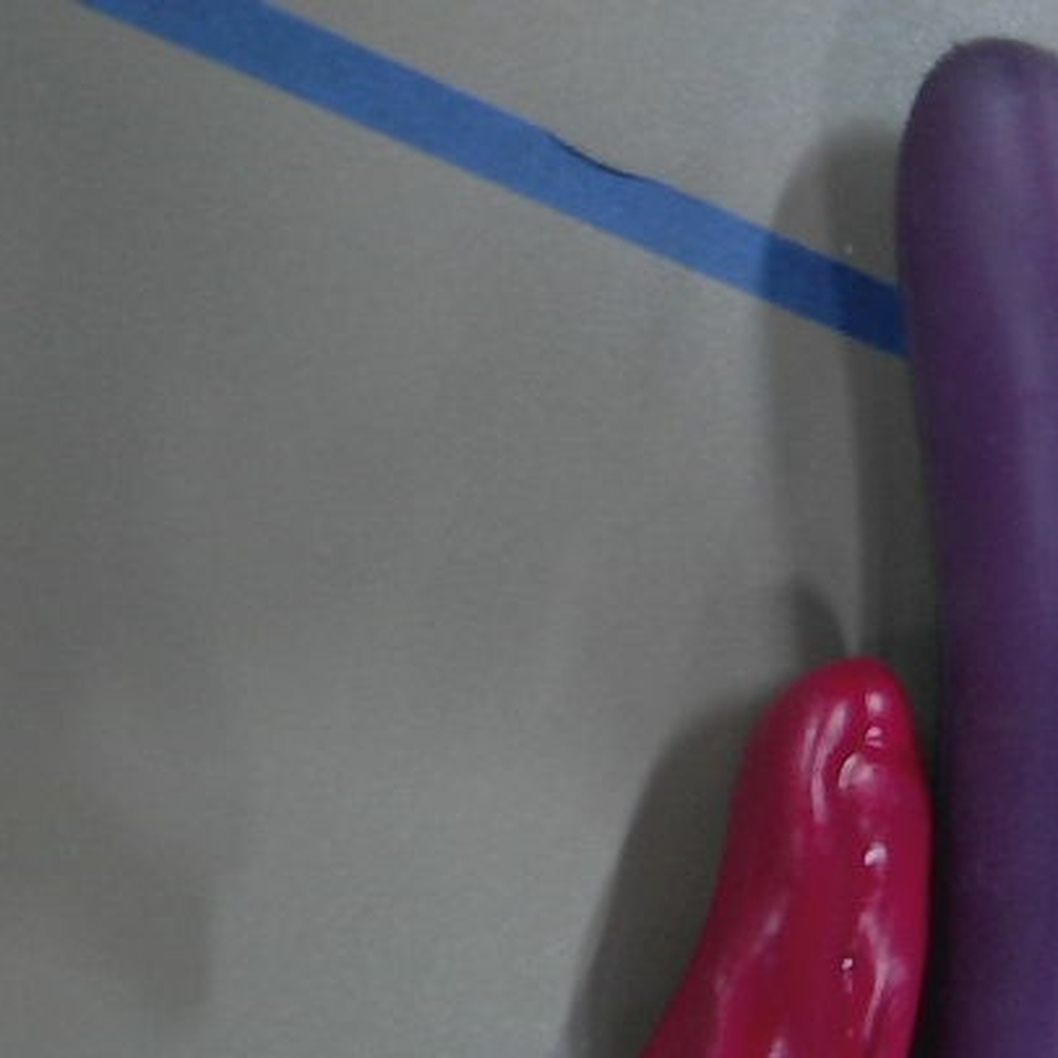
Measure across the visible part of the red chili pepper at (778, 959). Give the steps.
Actual span ≈ 3.3 cm
Endpoints: (699, 948), (921, 979)
Apparent span = sqrt((921 - 699)^2 + (979 - 948)^2) = 224 px
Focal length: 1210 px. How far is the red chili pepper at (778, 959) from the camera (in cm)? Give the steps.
Distance from the camera = focal length * actual span / apparent span = 1210 * 3.3 / 224 = 17.8 cm
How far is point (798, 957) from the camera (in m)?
0.172
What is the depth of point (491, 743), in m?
0.183
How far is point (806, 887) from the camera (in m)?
0.172
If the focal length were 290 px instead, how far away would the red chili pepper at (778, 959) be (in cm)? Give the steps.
Distance from the camera = focal length * actual span / apparent span = 290 * 3.3 / 224 = 4.3 cm
